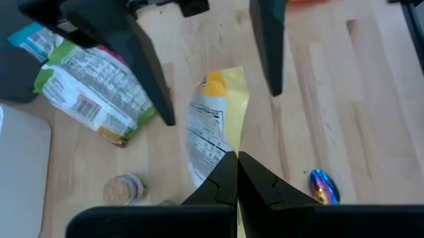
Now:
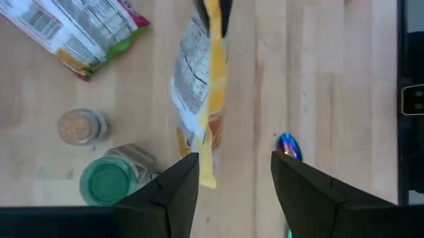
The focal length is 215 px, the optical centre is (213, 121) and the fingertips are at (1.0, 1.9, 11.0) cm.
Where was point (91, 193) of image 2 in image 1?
out of view
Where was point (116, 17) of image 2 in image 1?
[141, 91]
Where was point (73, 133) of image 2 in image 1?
[116, 199]
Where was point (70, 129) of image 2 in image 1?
[113, 196]
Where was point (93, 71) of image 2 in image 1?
[128, 139]
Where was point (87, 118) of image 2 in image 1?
[125, 183]
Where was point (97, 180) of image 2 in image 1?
out of view
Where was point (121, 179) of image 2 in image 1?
out of view
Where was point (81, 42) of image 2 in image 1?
[116, 118]
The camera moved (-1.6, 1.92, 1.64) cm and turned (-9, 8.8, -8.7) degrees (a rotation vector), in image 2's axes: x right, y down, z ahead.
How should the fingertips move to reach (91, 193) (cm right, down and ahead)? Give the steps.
Match in image 1: out of view, so can't triangulate
Depth: about 17.1 cm
Right of the camera: about -9.9 cm
Down from the camera: about 5.8 cm
Offset = (right, down, depth) - fingertips = (-9.9, 5.8, 17.1) - (1.0, 1.9, 11.0) = (-10.9, 3.9, 6.1) cm
Between the fingers? no
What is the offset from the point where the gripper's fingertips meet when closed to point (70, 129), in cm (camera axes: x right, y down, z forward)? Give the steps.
Match in image 1: (113, 196)
Lens distortion: small
Corrected for the turn = (113, 196) rotated by (9, -8.8, 8.7) degrees = (66, 146)
Shift in y = 146 - 129 = 17 px
Pixels from centre = 146 - 121 = 25 px
Depth = (focal length * move down - pixels from centre * move ahead) / shift = (215 * 1.92 - 25 * 1.64) / 17 = (412.8 - 41) / 17 = 371.8 / 17 = 21.9 cm
Right of the camera = (x - centre x) * depth / focal length = (70 - 213) * 21.9 / 215 = -14.6 cm
Down from the camera = (y - centre y) * depth / focal length = (129 - 121) * 21.9 / 215 = 0.8 cm
Offset = (right, down, depth) - fingertips = (-14.6, 0.8, 21.9) - (1.0, 1.9, 11.0) = (-15.6, -1.1, 10.9) cm
Between the fingers? no
